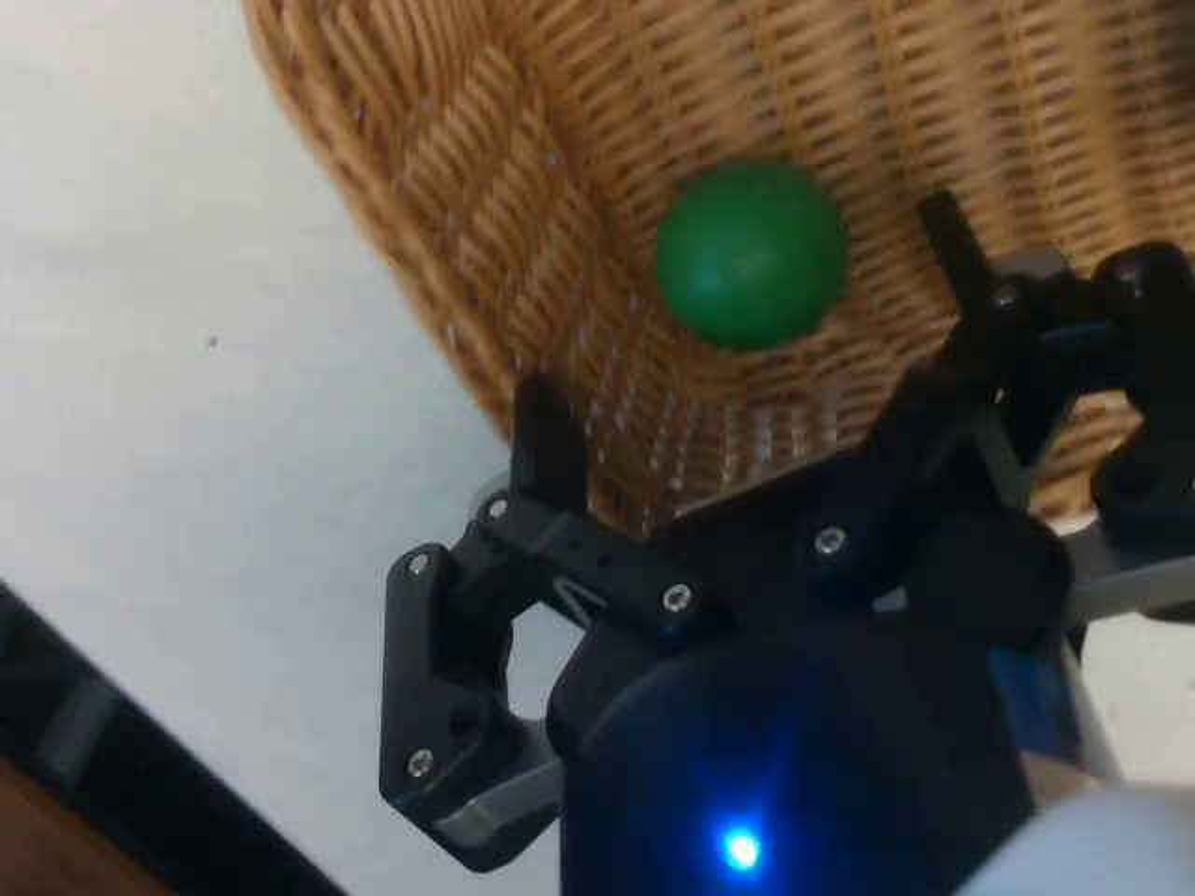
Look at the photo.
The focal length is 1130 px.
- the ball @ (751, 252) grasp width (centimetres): 4.4
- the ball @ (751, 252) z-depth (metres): 0.249
